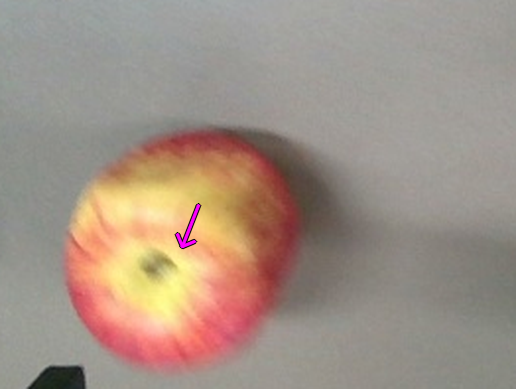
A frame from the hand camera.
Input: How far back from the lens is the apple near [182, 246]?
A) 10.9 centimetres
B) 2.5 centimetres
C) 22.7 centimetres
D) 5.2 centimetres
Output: C) 22.7 centimetres
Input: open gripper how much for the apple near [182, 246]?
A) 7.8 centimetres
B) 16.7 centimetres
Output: A) 7.8 centimetres
